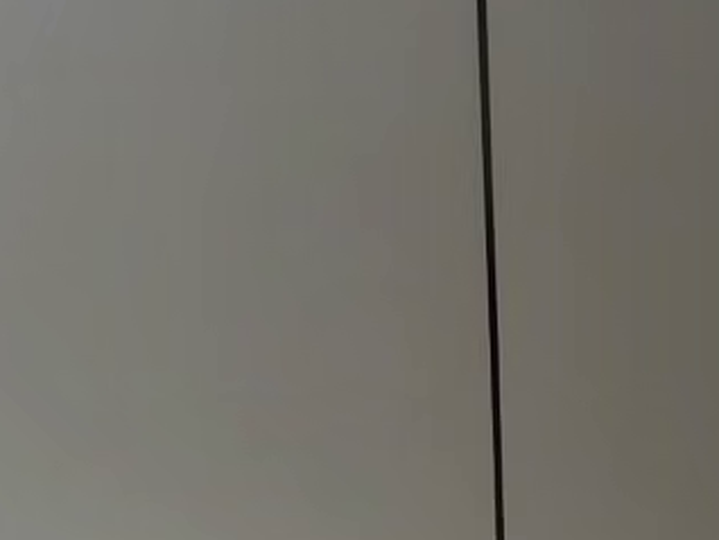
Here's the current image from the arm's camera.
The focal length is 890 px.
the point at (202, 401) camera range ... 0.46m
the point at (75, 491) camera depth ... 0.48m
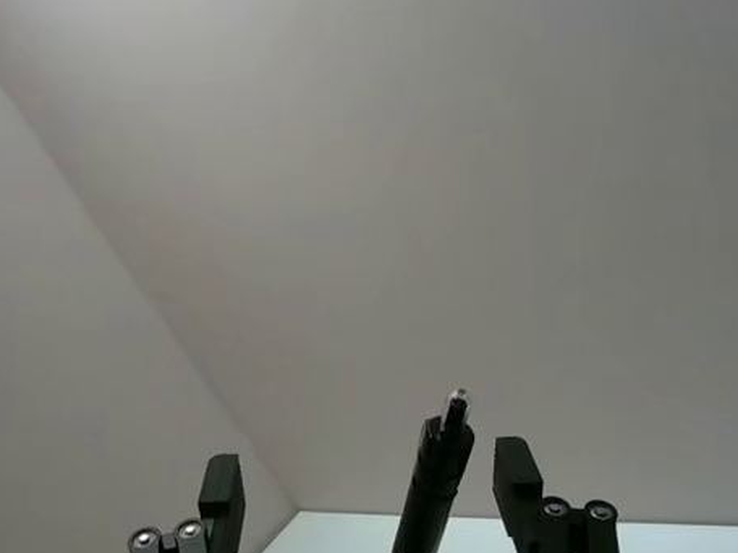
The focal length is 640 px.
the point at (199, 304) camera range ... 0.82m
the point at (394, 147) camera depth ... 0.53m
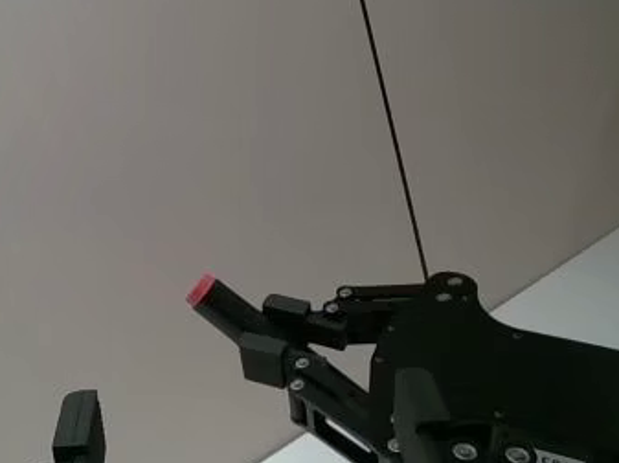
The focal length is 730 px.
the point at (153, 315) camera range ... 0.48m
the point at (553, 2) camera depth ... 0.64m
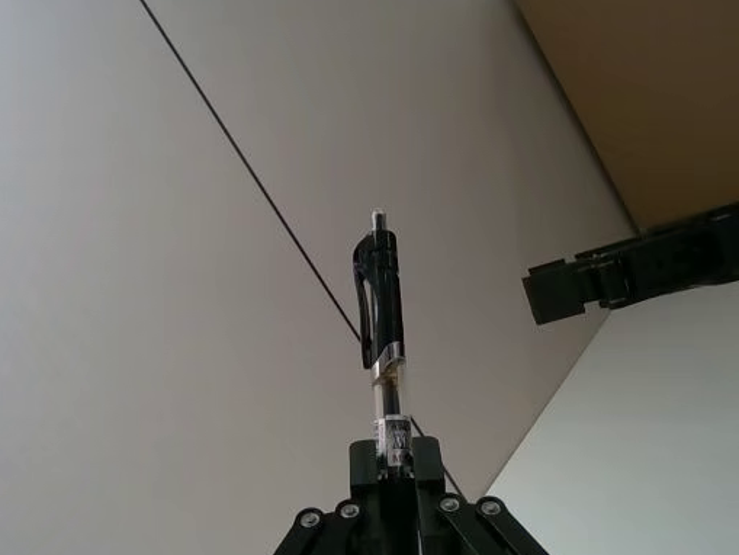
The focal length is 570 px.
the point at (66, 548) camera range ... 0.40m
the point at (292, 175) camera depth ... 0.59m
